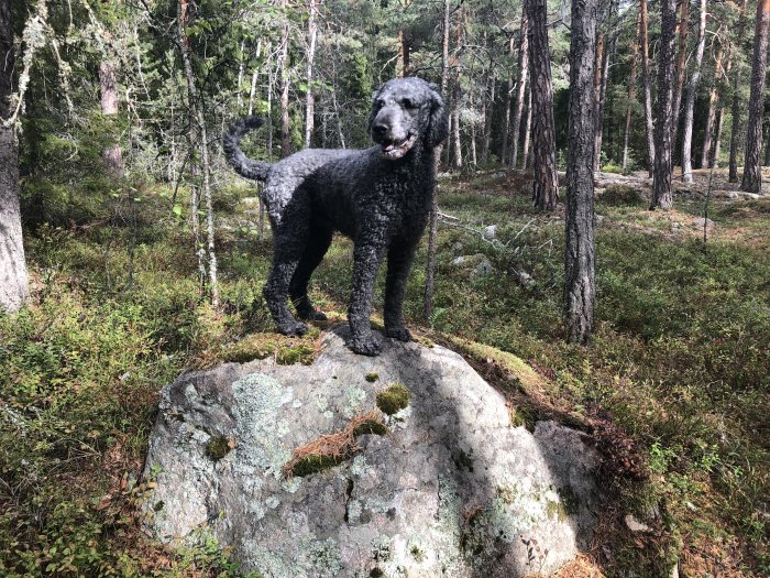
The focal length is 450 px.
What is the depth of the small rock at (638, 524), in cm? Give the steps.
Edge pixels: (625, 516), (648, 531)
Real size ≈ 20.1 cm
Size in pixels = sqrt((648 - 625)^2 + (531 - 516)^2) = 27 px
Distance from the camera = focal length * real size / size in pixels = 450 * 20.1 / 27 = 335.0 cm
